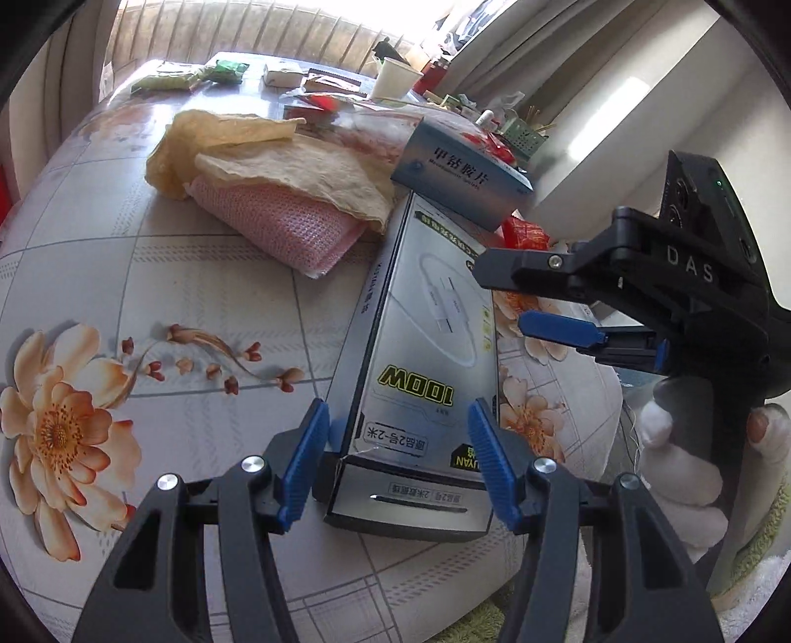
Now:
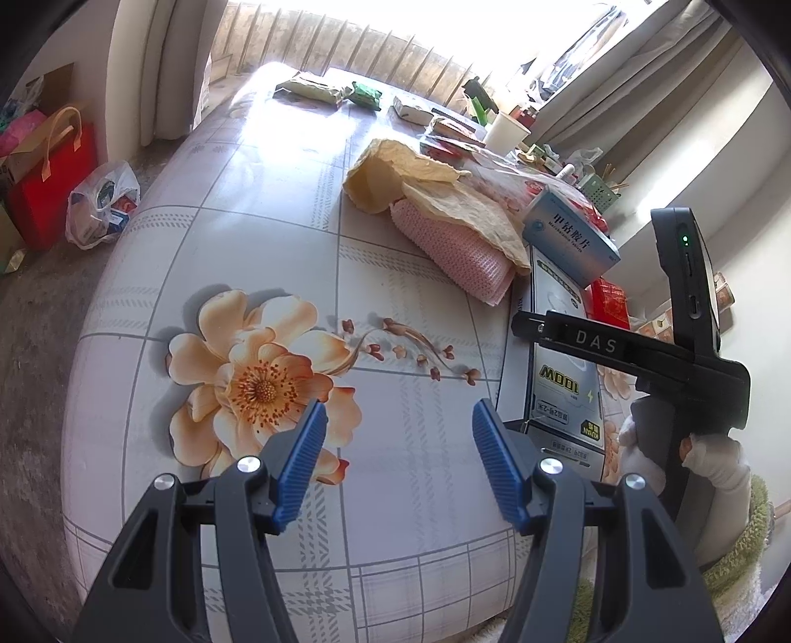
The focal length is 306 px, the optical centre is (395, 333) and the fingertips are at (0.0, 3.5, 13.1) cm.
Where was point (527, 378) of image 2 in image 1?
[356, 386]
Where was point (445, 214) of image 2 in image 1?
[238, 176]
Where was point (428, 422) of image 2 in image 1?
[222, 451]
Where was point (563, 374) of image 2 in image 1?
[425, 376]
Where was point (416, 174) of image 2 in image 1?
[235, 140]
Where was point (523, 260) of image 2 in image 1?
[369, 211]
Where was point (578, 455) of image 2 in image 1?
[444, 499]
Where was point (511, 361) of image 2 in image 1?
[354, 346]
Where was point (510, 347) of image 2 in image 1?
[355, 326]
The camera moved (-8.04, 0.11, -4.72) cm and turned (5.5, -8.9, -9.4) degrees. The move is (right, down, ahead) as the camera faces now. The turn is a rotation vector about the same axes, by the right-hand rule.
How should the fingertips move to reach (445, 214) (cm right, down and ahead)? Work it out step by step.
In image 1: (238, 176)
Lens distortion: too large to triangulate
Depth ≈ 19.3 cm
Right of the camera ≈ 3.4 cm
Down from the camera ≈ -8.0 cm
From the fingertips = (right, down, depth) − fingertips = (3.4, -8.0, 19.3) − (0.0, 3.5, 13.1) = (3.4, -11.5, 6.2) cm
Between the fingers? no
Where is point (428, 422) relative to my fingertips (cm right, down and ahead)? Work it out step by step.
In image 1: (222, 451)
Lens distortion: too large to triangulate
Depth ≈ 15.7 cm
Right of the camera = (x − centre x) × depth ÷ focal length = (428 − 395) × 15.7 ÷ 306 = 1.7 cm
Down from the camera = (y − centre y) × depth ÷ focal length = (422 − 333) × 15.7 ÷ 306 = 4.6 cm
From the fingertips = (right, down, depth) − fingertips = (1.7, 4.6, 15.7) − (0.0, 3.5, 13.1) = (1.7, 1.1, 2.6) cm
Between the fingers? no
